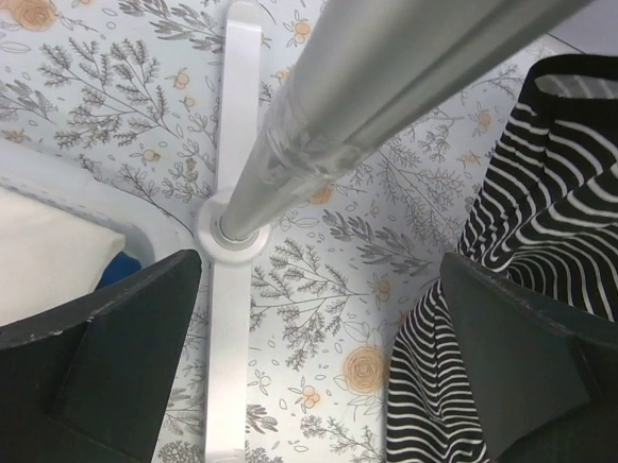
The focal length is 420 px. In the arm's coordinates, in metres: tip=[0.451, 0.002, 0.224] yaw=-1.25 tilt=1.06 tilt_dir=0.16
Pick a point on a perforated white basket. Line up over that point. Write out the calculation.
Perforated white basket: pixel (42, 176)
Spot straight below the gripper: (256, 271)
Offset right in the image ≈ -0.127 m
Offset up in the image ≈ 0.046 m
Image right, in the arm's axes = (cos(yaw), sin(yaw)) = (cos(-1.25), sin(-1.25)) = (0.315, -0.949)
Image up, in the arm's axes = (-sin(yaw), cos(yaw)) = (0.949, 0.315)
Move = offset right * image right + offset up * image up = -0.127 * (0.315, -0.949) + 0.046 * (0.949, 0.315) = (0.004, 0.135) m
New position = tip + move = (0.451, 0.002) + (0.004, 0.135) = (0.455, 0.137) m
Distance to move = sqrt(0.004^2 + 0.135^2) = 0.135 m
Lined up to begin with (within 0.02 m)? 0.135 >= 0.02, so no
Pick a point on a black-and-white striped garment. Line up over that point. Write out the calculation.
Black-and-white striped garment: pixel (571, 213)
Spot straight below the gripper: (256, 271)
Offset right in the image ≈ 0.118 m
Offset up in the image ≈ 0.023 m
Image right, in the arm's axes = (cos(yaw), sin(yaw)) = (cos(-1.25), sin(-1.25)) = (0.315, -0.949)
Image up, in the arm's axes = (-sin(yaw), cos(yaw)) = (0.949, 0.315)
Move = offset right * image right + offset up * image up = 0.118 * (0.315, -0.949) + 0.023 * (0.949, 0.315) = (0.059, -0.105) m
New position = tip + move = (0.451, 0.002) + (0.059, -0.105) = (0.510, -0.103) m
Distance to move = sqrt(0.059^2 + (-0.105)^2) = 0.120 m
Lined up to begin with (within 0.02 m)? 0.120 >= 0.02, so no
